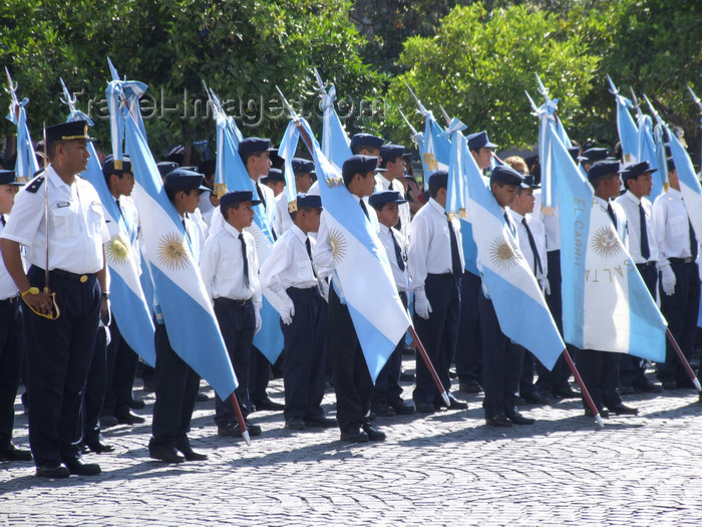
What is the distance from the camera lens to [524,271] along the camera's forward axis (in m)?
17.0

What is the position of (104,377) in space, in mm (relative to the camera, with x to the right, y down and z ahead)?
(-1797, 834, 14867)

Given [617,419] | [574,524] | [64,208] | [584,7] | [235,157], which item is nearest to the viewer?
[574,524]

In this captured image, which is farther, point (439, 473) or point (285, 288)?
point (285, 288)

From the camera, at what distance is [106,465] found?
14109 millimetres

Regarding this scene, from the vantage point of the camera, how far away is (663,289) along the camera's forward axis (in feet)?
69.8

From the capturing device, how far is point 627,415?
57.6 feet

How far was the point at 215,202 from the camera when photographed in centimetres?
2175

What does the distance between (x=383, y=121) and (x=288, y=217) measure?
8.79 m

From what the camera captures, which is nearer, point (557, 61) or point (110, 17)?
point (110, 17)

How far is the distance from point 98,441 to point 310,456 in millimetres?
1651

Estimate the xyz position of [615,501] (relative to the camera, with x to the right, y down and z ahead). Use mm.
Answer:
(1497, 1346, 11539)

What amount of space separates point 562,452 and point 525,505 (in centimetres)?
294

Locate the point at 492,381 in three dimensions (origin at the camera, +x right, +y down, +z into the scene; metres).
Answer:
(1.17, 0.98, 16.84)

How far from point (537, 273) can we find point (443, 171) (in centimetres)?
134

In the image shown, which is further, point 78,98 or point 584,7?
point 584,7

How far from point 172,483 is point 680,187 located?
29.9ft

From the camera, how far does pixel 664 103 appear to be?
39656mm

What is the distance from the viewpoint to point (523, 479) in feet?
41.8

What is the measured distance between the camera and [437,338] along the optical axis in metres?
18.9

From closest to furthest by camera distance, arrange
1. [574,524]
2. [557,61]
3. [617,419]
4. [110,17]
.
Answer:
[574,524]
[617,419]
[110,17]
[557,61]

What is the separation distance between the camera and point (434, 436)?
52.3 ft

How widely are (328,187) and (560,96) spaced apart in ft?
63.2
